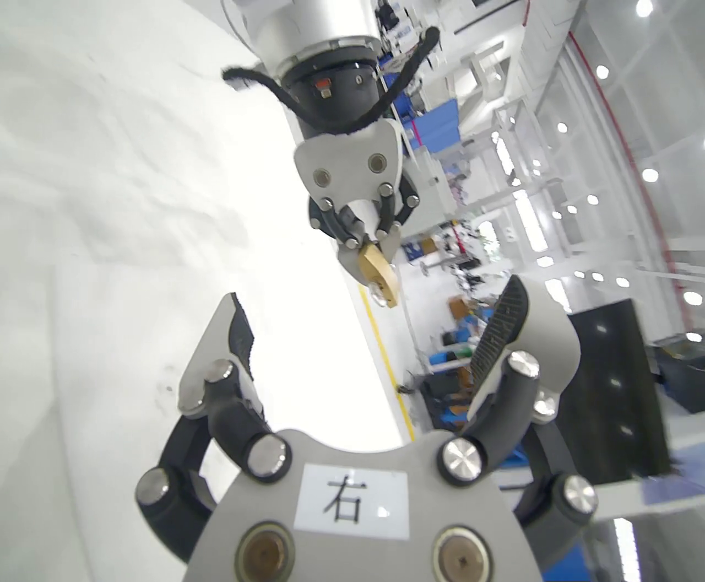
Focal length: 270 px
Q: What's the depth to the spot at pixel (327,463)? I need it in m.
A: 0.06 metres from the camera.
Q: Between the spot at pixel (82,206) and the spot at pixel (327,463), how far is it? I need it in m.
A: I'd say 0.29 metres.
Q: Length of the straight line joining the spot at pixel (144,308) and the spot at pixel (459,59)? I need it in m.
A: My estimate is 6.77 metres.
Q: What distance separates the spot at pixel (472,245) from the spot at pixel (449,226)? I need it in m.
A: roughly 2.87 metres
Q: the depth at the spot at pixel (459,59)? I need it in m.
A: Its depth is about 4.94 metres.
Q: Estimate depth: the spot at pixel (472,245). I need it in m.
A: 5.82 metres from the camera.
